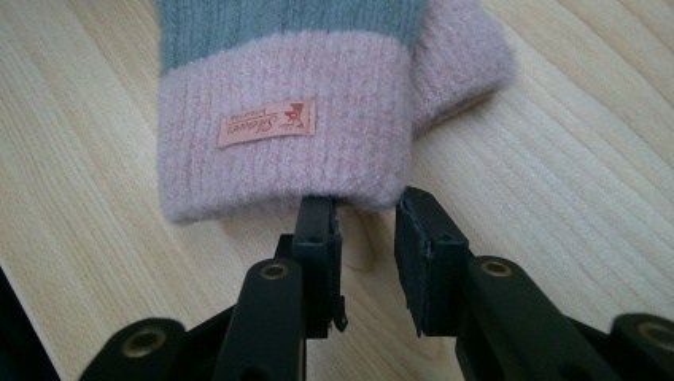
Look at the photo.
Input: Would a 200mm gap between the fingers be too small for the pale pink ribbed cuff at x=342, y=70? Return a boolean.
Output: False
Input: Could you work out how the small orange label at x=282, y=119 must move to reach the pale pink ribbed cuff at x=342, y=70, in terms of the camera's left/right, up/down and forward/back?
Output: 19mm right, then 16mm up, then 3mm forward
